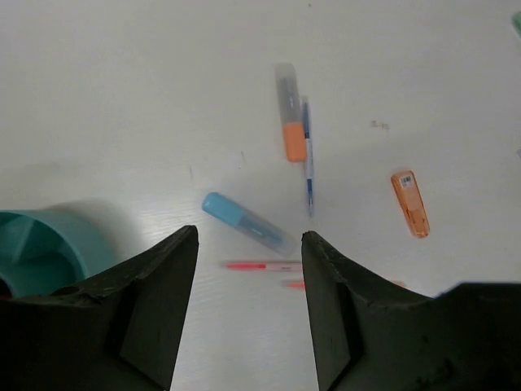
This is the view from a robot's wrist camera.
[INFO] L/R of the blue highlighter seen at (217, 205) w.r.t. gripper: left
[INFO] side offset the thin blue pen seen at (308, 164) (cm; positive means right): 6.2
[INFO] the orange-capped pen seen at (285, 71) lateral side: right
